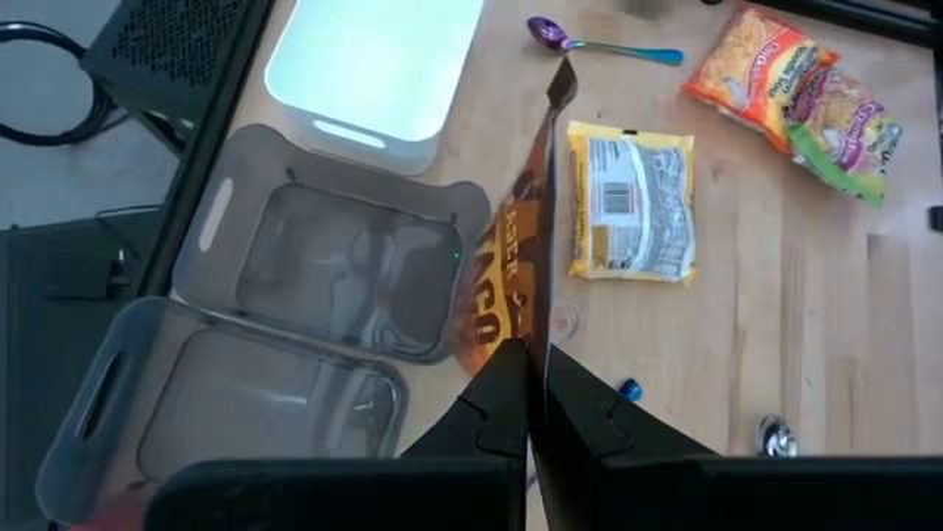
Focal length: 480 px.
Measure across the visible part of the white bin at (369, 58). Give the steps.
True size ≈ 14.1 cm
Opposite edges: (281, 36), (455, 92)
Apparent size = sqrt((455 - 281)^2 + (92 - 36)^2) = 183 px
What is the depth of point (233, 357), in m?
0.379
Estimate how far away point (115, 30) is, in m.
0.721
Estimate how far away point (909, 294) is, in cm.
47.2
